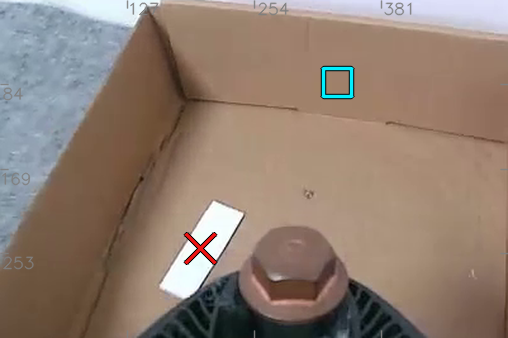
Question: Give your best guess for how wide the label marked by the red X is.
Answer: about 2 cm

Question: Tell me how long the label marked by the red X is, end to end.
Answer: about 5 cm

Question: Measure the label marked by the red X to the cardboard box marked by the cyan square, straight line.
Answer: about 11 cm

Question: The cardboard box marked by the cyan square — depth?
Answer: about 30 cm

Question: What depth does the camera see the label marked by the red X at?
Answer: about 28 cm

